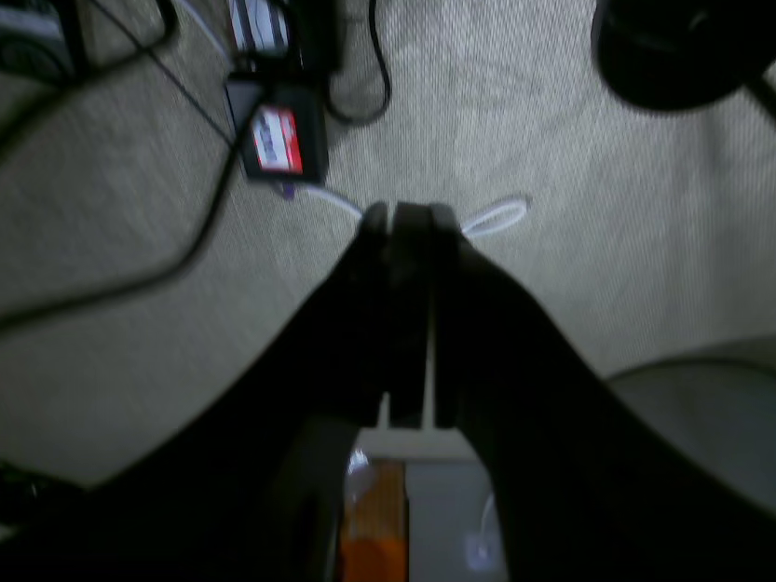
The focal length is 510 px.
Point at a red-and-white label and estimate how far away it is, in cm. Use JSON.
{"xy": [278, 143], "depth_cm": 56.6}
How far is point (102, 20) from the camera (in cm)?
56.5
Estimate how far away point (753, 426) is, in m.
1.02
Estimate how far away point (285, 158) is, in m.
0.58
